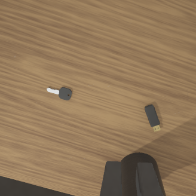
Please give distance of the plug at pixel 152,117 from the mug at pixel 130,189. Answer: ~12.5 centimetres
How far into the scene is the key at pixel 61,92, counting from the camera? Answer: ~34.9 centimetres
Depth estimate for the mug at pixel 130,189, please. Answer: ~30.3 centimetres
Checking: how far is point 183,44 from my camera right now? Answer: ~30.8 centimetres
